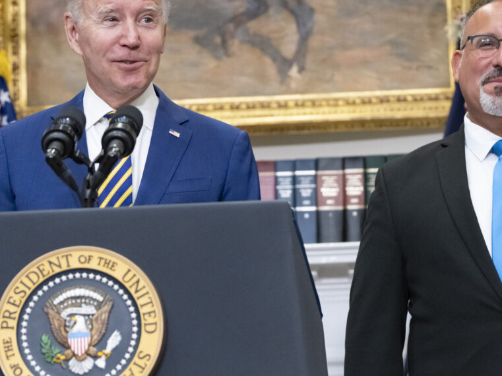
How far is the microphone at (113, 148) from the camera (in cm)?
165.8
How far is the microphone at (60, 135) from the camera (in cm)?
164.9
